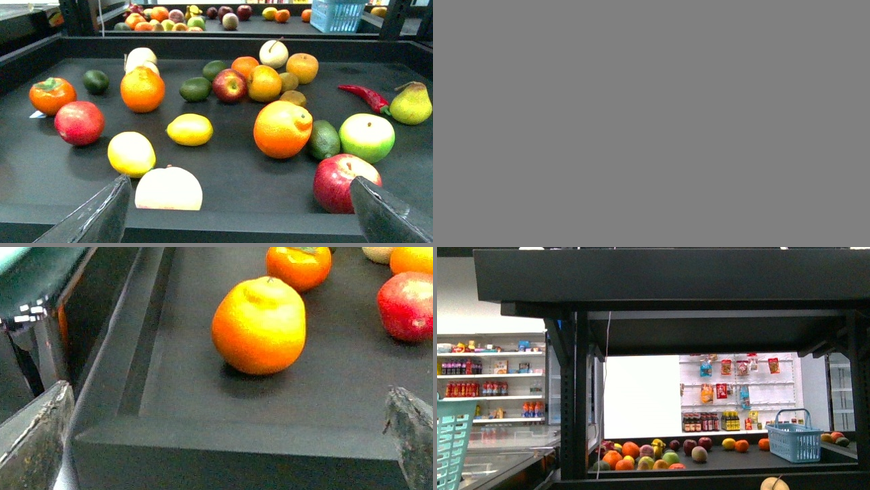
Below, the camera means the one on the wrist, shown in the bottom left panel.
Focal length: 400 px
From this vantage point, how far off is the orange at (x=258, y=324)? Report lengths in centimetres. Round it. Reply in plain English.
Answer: The orange at (x=258, y=324) appears at a camera distance of 35 centimetres.
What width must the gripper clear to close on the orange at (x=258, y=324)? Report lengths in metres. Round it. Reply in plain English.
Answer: Width-wise, the orange at (x=258, y=324) comes in at 0.09 metres.
